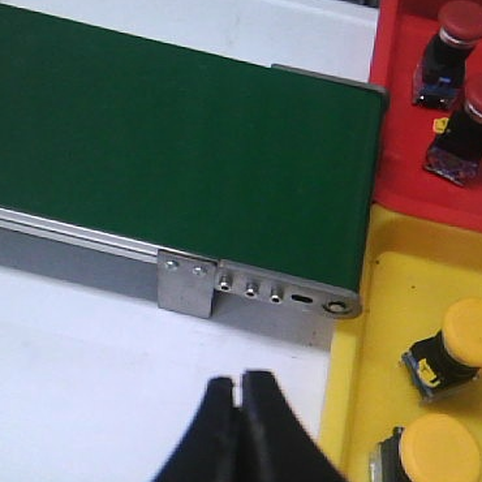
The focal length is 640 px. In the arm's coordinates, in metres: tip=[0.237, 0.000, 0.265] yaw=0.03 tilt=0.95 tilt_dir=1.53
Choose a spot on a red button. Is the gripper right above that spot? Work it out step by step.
Red button: pixel (464, 17)
Where the gripper would land: below the picture
Gap right in the picture ≈ 0.172 m
Gap up in the picture ≈ 0.345 m
Picture right, in the arm's axes = (cos(yaw), sin(yaw)) = (cos(0.03), sin(0.03)) = (1.000, 0.030)
Picture up, in the arm's axes = (-sin(yaw), cos(yaw)) = (-0.030, 1.000)
Move = gap right * picture right + gap up * picture up = 0.172 * (1.000, 0.030) + 0.345 * (-0.030, 1.000) = (0.162, 0.350) m
Target = tip + move = (0.237, 0.000) + (0.162, 0.350) = (0.399, 0.350) m
Length of the move = sqrt(0.162^2 + 0.350^2) = 0.386 m
Lined up (within 0.02 m)? 0.386 >= 0.02, so no
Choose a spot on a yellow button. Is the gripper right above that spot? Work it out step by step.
Yellow button: pixel (440, 453)
Where the gripper would land: below the picture
Gap right in the picture ≈ 0.102 m
Gap up in the picture ≈ 0.047 m
Picture right, in the arm's axes = (cos(yaw), sin(yaw)) = (cos(0.03), sin(0.03)) = (1.000, 0.030)
Picture up, in the arm's axes = (-sin(yaw), cos(yaw)) = (-0.030, 1.000)
Move = gap right * picture right + gap up * picture up = 0.102 * (1.000, 0.030) + 0.047 * (-0.030, 1.000) = (0.101, 0.050) m
Target = tip + move = (0.237, 0.000) + (0.101, 0.050) = (0.338, 0.050) m
Length of the move = sqrt(0.101^2 + 0.050^2) = 0.113 m
Lined up (within 0.02 m)? 0.113 >= 0.02, so no
